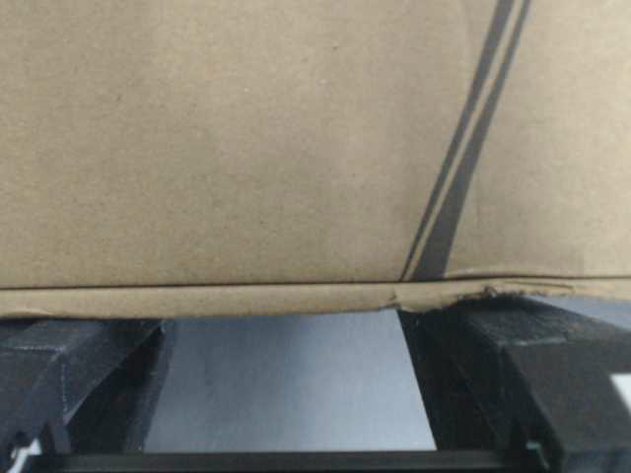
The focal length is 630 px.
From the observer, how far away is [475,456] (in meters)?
0.08

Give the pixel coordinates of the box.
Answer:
(246,148)

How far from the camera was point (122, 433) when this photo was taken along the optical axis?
0.398 ft
